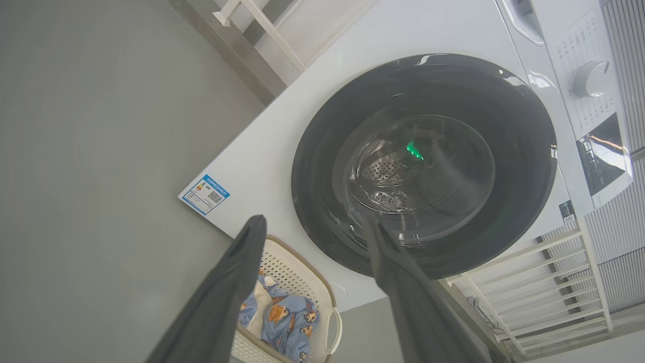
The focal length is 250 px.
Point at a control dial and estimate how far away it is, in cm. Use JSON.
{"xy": [589, 79], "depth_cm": 39.1}
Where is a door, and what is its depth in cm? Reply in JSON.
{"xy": [322, 166], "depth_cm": 47.4}
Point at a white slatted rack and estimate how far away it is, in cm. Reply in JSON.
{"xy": [544, 297], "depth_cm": 163.6}
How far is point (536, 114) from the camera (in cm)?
39.7
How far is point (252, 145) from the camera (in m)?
0.480
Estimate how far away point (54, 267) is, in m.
0.365
